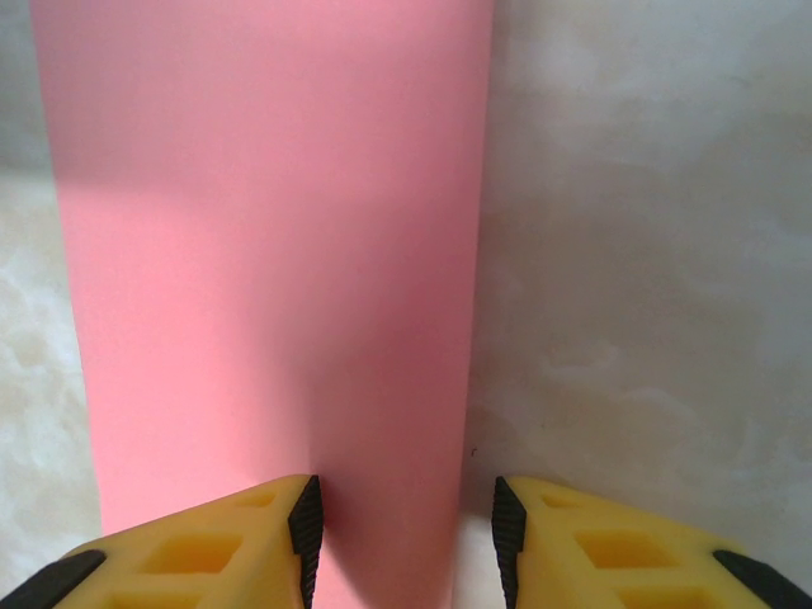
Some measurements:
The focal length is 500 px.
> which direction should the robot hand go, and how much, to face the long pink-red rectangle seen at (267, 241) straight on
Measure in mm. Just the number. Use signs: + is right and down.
-27, -43
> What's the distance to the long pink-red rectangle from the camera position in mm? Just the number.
94
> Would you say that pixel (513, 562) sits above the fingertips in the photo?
no
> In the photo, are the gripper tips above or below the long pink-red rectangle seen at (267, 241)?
below
